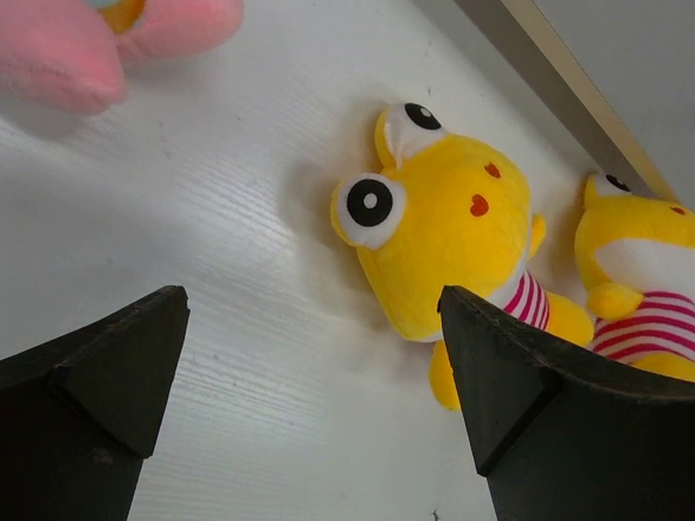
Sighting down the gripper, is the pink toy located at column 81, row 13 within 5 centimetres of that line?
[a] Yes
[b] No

b

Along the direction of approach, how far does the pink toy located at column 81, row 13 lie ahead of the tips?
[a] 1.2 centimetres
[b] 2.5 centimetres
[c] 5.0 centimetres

c

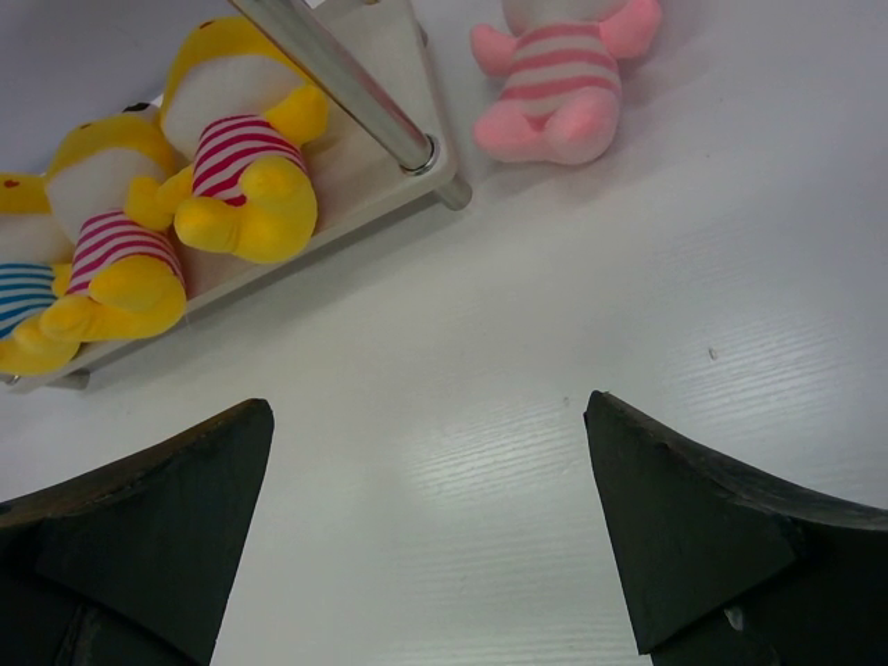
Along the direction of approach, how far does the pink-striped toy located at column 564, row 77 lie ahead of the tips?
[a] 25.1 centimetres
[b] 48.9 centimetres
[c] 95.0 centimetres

a

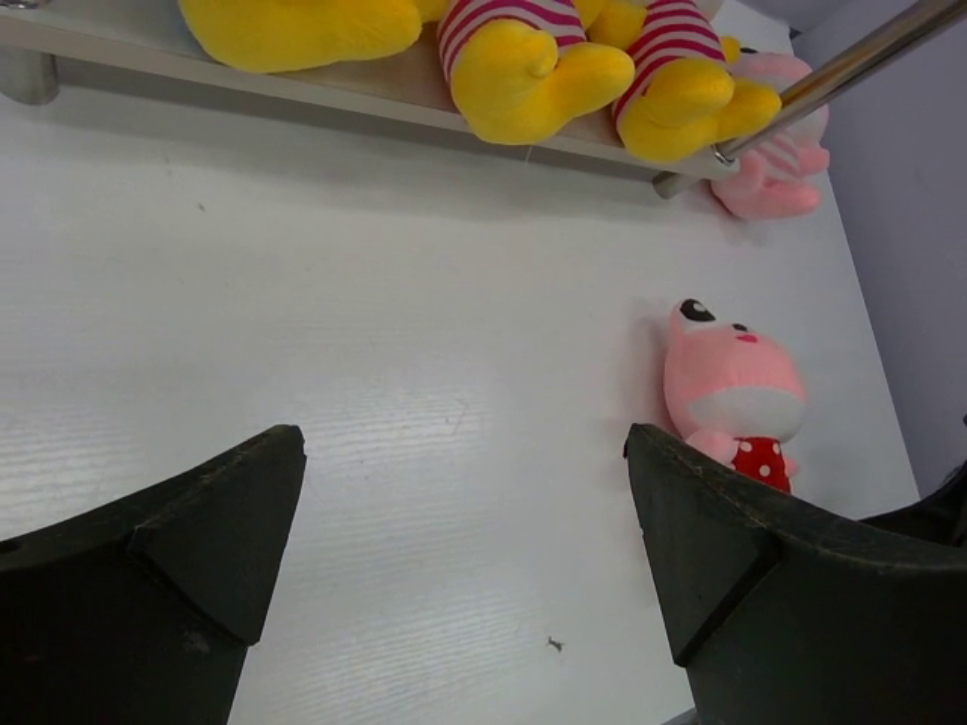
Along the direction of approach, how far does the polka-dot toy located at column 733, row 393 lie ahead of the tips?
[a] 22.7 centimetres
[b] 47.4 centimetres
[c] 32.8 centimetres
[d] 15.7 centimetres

d

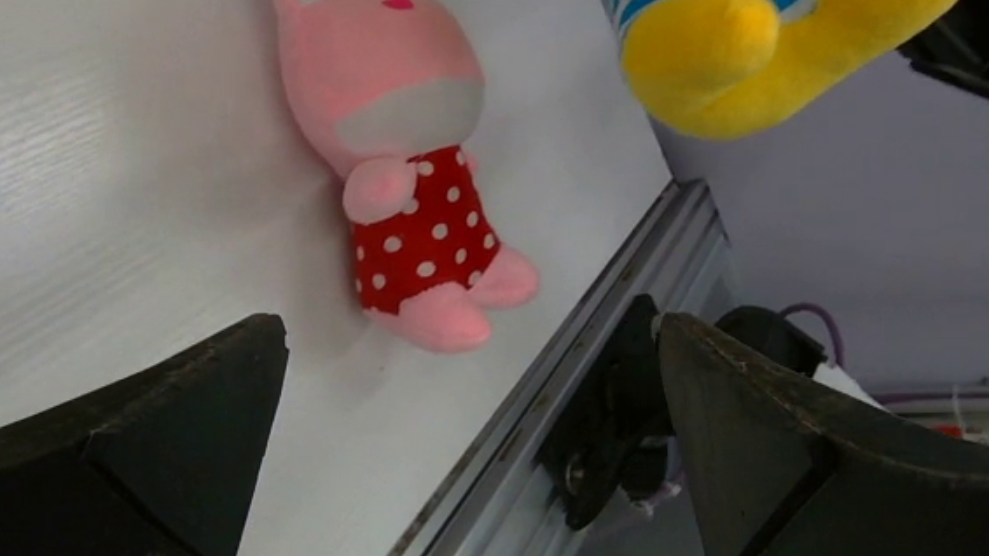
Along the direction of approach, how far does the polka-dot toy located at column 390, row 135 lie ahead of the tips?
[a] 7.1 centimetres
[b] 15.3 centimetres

b

